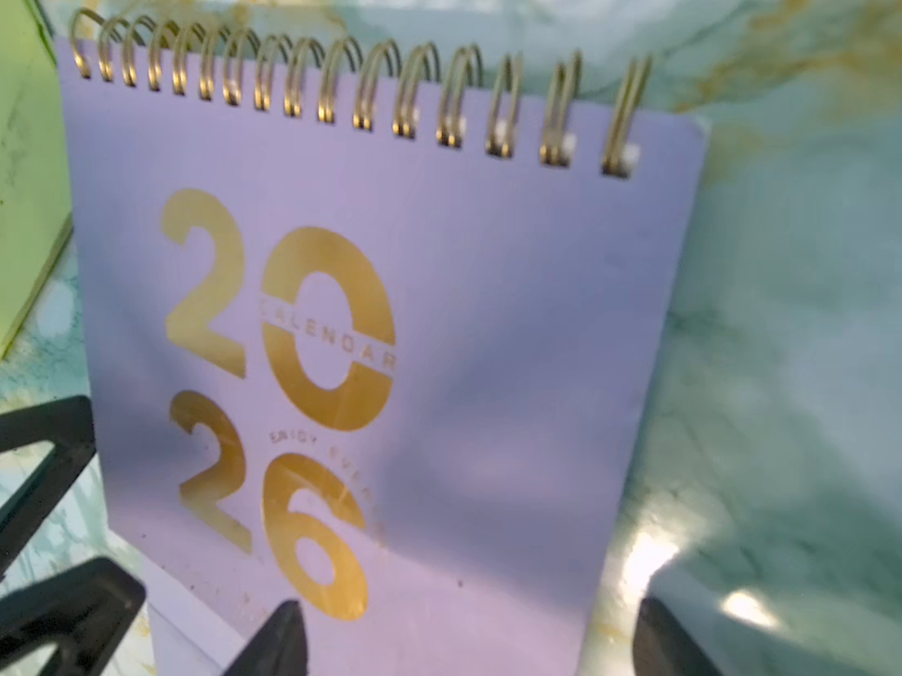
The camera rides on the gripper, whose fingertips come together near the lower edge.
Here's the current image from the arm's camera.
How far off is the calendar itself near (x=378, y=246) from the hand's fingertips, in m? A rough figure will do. I estimate 0.06 m.
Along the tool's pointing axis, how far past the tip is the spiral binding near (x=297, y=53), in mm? The spiral binding near (x=297, y=53): 42 mm.
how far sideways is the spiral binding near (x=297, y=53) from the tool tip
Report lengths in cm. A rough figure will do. Something like 3 cm to the left.
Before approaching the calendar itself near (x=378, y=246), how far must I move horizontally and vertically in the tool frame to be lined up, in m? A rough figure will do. It's 0.01 m to the left and 0.06 m up.
